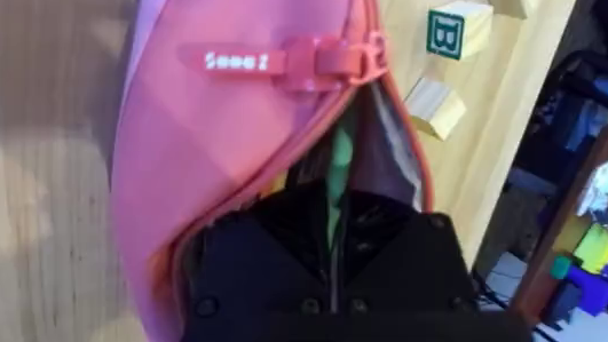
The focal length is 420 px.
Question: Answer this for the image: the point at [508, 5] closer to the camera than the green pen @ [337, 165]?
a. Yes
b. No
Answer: b.

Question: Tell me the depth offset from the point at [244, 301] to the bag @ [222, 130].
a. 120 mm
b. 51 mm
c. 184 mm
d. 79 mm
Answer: b.

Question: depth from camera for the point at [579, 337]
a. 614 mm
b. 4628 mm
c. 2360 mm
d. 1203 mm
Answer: c.

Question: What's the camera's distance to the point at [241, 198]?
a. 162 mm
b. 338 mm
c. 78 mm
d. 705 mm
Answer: a.

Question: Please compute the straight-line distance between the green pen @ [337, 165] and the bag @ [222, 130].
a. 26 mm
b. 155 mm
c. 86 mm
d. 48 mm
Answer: d.

